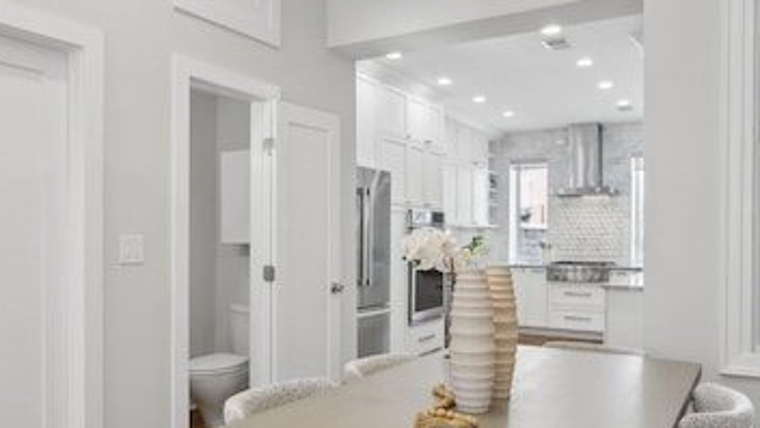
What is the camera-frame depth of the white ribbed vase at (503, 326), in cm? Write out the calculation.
Opposite edges: (499, 265), (508, 399)
True span across the line of sight: about 35.8 cm
Span in pixels = sqrt((508 - 499)^2 + (399 - 265)^2) = 134 px
Focal length: about 630 px
Depth = focal length * true span / span in pixels = 630 * 35.8 / 134 = 168.3 cm
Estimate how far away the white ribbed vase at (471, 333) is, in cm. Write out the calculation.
Opposite edges: (474, 269), (470, 414)
True span across the line of sight: about 36.7 cm
Span in pixels = sqrt((474 - 470)^2 + (414 - 269)^2) = 145 px
Depth = focal length * true span / span in pixels = 630 * 36.7 / 145 = 159.5 cm
